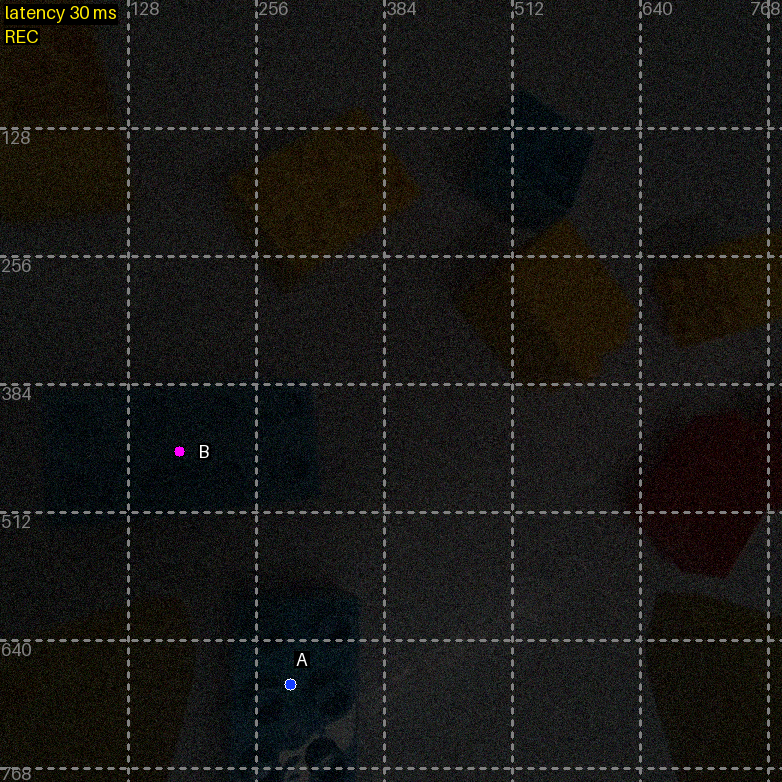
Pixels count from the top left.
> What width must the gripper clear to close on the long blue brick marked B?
Roughly 30 mm.
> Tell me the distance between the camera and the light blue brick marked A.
Roughly 155 mm.
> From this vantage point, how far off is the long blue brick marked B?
Roughly 153 mm.
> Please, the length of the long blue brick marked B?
Roughly 63 mm.
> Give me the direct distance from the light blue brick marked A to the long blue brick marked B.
Roughly 63 mm.
